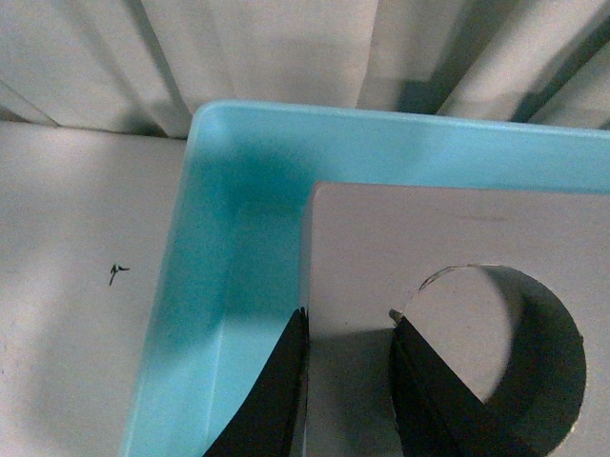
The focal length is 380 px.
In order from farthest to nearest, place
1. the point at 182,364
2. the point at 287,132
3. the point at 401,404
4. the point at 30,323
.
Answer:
the point at 30,323, the point at 287,132, the point at 182,364, the point at 401,404

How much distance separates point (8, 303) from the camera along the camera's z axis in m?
0.253

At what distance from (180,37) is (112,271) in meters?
0.163

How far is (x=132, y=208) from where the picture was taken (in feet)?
0.925

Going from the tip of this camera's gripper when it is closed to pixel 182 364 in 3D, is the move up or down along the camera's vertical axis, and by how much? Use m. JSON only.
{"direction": "down", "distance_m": 0.041}

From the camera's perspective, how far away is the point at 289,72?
204 millimetres

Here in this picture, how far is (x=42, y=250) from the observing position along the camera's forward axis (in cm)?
26.8

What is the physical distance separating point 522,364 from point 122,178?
28.5cm

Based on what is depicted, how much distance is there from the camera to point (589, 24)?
176mm

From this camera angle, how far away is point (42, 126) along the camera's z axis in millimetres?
304

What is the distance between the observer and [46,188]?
28.6 cm

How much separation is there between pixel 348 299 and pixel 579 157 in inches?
7.55

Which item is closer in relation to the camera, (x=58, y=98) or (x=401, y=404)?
(x=401, y=404)

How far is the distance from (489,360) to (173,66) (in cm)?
20.6

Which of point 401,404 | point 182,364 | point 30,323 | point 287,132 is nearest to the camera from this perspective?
point 401,404

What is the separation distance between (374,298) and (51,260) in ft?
0.857

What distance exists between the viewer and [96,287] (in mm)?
259

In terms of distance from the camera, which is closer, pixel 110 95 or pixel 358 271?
pixel 358 271

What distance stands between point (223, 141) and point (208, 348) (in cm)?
11.9

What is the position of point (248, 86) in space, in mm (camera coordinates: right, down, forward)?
(-32, -84, 215)

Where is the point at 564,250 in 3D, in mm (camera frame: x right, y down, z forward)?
(67, 4, 98)

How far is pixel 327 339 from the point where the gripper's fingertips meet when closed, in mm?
14

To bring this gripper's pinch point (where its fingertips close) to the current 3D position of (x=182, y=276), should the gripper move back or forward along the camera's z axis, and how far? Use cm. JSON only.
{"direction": "forward", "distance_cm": 7.2}

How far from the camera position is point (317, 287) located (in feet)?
0.298

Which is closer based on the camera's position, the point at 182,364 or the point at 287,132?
the point at 182,364

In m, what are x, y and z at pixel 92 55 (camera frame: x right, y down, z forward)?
(-0.122, -0.103, 0.217)

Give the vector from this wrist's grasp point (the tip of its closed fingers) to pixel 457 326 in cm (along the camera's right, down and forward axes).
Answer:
(3.3, 0.4, 0.3)
